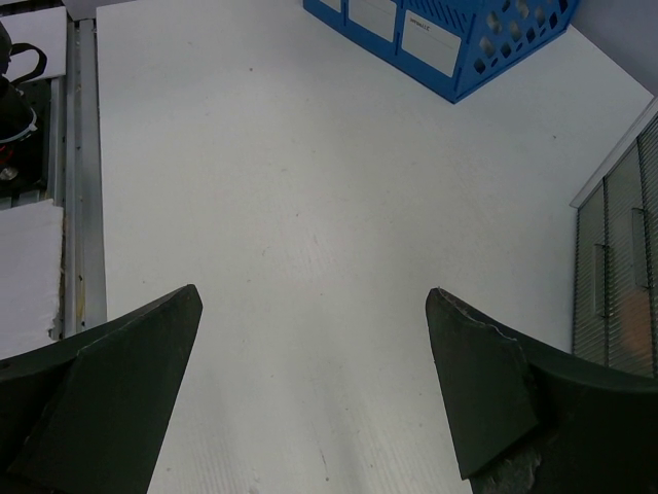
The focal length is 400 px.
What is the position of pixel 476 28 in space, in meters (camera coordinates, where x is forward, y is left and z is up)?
(0.442, -0.163, 0.249)

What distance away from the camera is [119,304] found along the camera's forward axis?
1.237 feet

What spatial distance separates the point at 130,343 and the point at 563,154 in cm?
51.3

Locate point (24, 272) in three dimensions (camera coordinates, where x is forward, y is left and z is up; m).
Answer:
(0.395, 0.303, -0.019)

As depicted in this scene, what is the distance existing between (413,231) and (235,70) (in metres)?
0.353

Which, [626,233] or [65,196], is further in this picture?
[65,196]

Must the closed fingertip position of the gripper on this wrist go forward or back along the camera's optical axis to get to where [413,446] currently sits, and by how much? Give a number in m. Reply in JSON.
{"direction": "forward", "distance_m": 0.162}

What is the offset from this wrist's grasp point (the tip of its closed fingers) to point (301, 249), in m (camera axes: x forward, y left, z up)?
(0.258, 0.022, 0.020)

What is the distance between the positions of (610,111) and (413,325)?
0.401 m

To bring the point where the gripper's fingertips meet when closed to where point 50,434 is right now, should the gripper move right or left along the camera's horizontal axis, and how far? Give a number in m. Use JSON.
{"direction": "left", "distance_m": 0.044}

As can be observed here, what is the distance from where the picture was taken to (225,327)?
365 millimetres

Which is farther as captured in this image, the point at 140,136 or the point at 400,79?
the point at 400,79

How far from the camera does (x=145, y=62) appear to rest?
58.0 cm

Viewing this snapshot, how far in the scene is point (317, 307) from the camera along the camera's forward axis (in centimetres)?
37.4

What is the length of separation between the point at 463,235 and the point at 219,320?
25.6cm

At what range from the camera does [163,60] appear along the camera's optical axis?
581 millimetres

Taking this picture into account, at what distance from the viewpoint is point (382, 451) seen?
12.20 inches

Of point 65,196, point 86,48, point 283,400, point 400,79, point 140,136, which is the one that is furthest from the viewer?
point 86,48

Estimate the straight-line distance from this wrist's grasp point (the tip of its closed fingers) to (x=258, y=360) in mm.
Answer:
220

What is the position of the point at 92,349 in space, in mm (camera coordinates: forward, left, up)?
(87, 52, -21)

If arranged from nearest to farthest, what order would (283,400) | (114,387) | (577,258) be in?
(114,387)
(283,400)
(577,258)

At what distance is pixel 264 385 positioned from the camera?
33.7 centimetres

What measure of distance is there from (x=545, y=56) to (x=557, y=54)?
0.020 metres

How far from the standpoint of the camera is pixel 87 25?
2.143ft

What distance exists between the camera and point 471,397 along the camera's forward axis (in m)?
0.105

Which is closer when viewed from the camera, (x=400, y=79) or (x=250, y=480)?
(x=250, y=480)

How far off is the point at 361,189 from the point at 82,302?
1.000 feet
